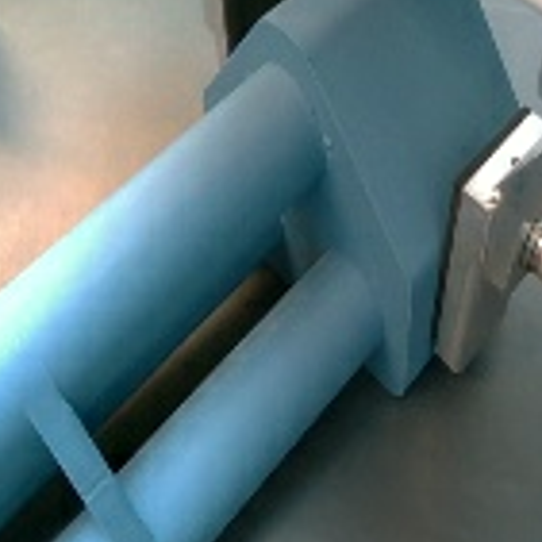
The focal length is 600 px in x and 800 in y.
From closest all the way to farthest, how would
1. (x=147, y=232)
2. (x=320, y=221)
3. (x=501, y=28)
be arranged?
(x=147, y=232) → (x=320, y=221) → (x=501, y=28)

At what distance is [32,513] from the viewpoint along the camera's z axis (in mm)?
129

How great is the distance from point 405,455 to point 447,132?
0.05m

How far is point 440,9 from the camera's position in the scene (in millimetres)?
133

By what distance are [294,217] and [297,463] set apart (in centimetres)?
4.7

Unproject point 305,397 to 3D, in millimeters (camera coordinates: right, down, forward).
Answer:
(8, 21, 129)

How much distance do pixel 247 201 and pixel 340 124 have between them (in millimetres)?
22

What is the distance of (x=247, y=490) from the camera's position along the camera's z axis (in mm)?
126

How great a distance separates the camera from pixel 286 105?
126mm

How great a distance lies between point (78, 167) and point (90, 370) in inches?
3.40

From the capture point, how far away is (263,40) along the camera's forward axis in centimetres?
13.1

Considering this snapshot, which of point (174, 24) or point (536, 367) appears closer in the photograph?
point (536, 367)

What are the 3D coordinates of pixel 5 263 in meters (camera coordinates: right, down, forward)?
(-0.070, -0.001, 0.167)

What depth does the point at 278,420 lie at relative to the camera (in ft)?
0.41

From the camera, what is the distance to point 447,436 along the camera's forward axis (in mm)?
128

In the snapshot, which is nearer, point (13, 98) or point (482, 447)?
point (482, 447)

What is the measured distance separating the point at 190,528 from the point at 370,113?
0.237 feet

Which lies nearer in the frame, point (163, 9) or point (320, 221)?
point (320, 221)

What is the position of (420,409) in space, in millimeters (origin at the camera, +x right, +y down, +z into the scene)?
(34, 23, 132)

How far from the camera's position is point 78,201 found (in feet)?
0.58

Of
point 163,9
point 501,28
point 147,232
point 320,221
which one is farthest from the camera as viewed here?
point 163,9

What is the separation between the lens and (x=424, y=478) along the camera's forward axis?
0.404 feet

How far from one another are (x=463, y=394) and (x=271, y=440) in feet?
0.15
